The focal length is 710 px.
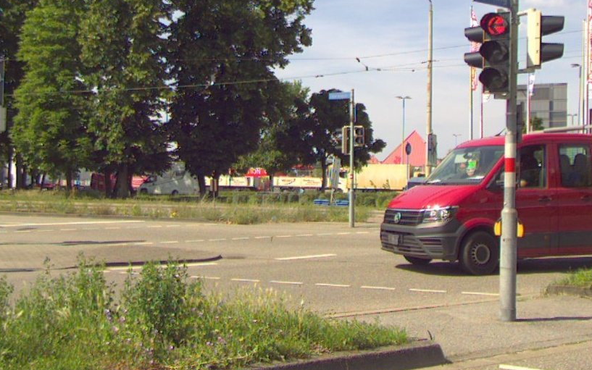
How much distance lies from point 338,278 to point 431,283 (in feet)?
4.37

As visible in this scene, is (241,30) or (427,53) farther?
(241,30)

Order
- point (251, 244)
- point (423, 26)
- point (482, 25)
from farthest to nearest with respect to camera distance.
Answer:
point (423, 26), point (251, 244), point (482, 25)

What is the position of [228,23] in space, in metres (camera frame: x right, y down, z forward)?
(-4.78, -10.94, 49.67)

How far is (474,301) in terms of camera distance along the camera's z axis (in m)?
8.60

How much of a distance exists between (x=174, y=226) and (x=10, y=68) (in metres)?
47.0

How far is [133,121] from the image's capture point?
48.7 meters

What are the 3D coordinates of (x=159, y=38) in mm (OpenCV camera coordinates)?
(-9169, -9422, 46534)

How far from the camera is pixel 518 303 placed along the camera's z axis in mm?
8511

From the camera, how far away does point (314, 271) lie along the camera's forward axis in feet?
37.7

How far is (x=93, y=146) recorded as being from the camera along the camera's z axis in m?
48.8

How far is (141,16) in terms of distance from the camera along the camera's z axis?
43.6 m

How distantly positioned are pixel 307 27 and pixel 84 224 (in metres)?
35.9

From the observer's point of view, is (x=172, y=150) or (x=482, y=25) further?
(x=172, y=150)

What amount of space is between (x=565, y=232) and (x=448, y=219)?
215cm

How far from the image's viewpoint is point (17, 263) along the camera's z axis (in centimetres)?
1228

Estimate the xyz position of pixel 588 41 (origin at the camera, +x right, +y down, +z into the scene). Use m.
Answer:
(18.69, -8.91, 48.12)

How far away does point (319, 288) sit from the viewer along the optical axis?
9.55 metres

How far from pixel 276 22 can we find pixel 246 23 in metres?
5.08

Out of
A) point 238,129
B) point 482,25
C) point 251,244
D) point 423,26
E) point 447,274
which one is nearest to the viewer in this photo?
point 482,25

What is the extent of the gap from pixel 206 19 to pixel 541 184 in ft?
128

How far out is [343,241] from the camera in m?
16.8

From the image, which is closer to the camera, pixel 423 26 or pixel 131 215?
pixel 131 215
